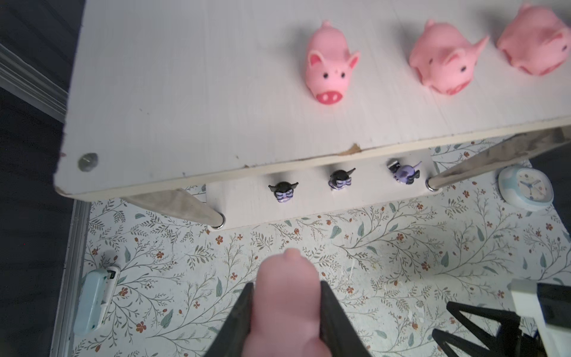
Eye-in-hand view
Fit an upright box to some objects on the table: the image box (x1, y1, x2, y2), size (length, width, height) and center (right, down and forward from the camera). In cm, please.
- light blue plastic device: [73, 268, 108, 336]; [10.5, 3.2, 5.1]; [-36.0, 21.6, 38.4] cm

